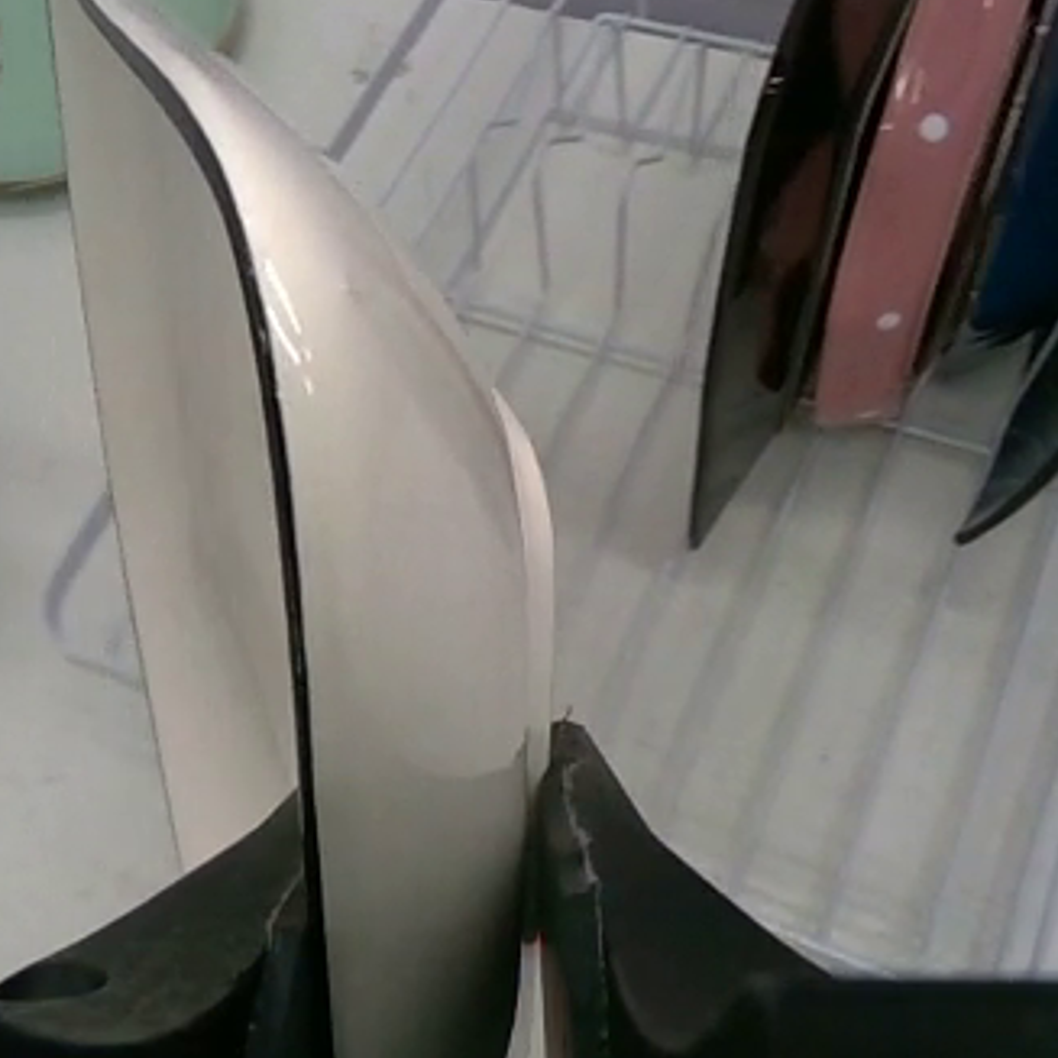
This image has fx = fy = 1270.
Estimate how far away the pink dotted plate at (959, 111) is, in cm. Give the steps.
Physical size ≈ 2.9 cm
Opposite edges: (888, 101), (990, 134)
Size in pixels = √((990 − 888)² + (134 − 101)²) = 107 px
Distance from the camera = focal length × physical size ÷ size in pixels = 1270 × 2.9 ÷ 107 = 34.4 cm
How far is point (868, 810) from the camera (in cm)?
42.2
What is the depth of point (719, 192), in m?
0.527
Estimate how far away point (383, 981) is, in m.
0.104
